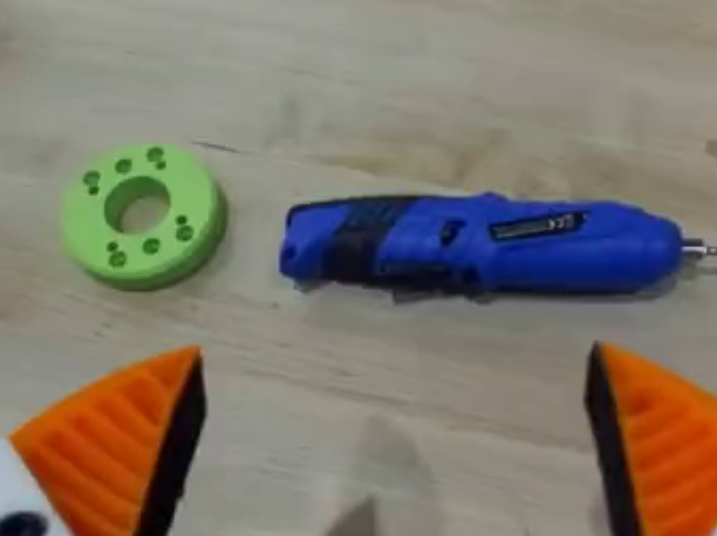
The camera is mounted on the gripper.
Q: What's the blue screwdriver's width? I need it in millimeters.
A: about 48 mm
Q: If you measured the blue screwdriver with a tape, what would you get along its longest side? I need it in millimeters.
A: about 221 mm
